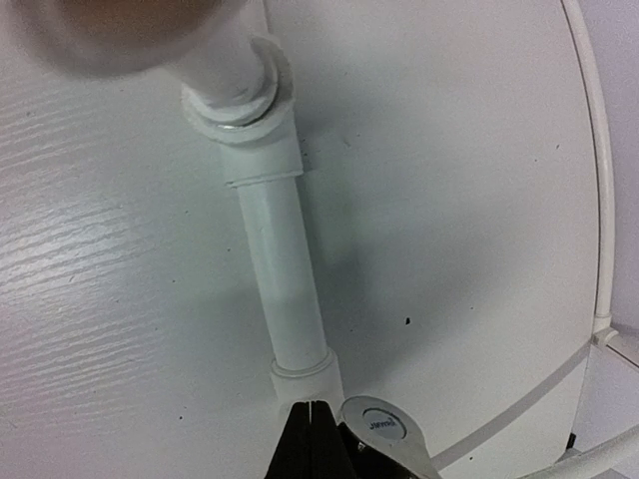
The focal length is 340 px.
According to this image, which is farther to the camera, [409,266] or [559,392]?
[559,392]

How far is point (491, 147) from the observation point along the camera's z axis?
0.709 ft

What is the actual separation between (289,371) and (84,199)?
12.4cm

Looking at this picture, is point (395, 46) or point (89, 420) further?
point (395, 46)

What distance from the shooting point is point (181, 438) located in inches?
6.18

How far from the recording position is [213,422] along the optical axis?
6.41 inches

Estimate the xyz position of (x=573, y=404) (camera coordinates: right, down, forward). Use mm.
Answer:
(356, 225, 337)

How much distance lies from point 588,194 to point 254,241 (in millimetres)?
353

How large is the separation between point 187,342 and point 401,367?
13.2 cm

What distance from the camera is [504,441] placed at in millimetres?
273

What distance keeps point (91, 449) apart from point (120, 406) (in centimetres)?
3.8

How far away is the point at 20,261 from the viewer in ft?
0.40

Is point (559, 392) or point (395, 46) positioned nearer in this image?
point (395, 46)

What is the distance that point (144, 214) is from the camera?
0.14 metres

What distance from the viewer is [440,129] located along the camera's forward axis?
0.20 metres

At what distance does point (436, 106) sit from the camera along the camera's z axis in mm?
194

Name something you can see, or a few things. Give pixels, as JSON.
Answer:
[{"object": "silver-grey faucet", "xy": [381, 428]}]

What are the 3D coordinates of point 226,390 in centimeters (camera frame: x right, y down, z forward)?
(-4.5, 7.8, 16.4)
